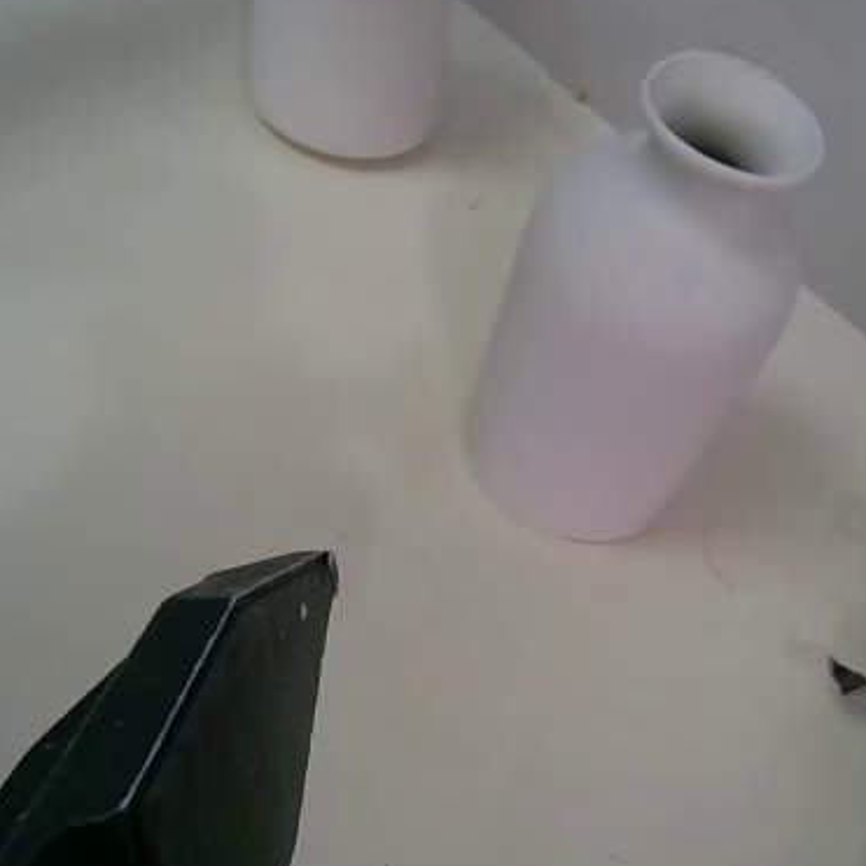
The gripper's maximum opening is 40 millimetres. Is the squat white vase narrow enough to go between the fingers?

nope

Holding the camera still, in which sideways direction must the squat white vase be moved to be centred in the image?

left

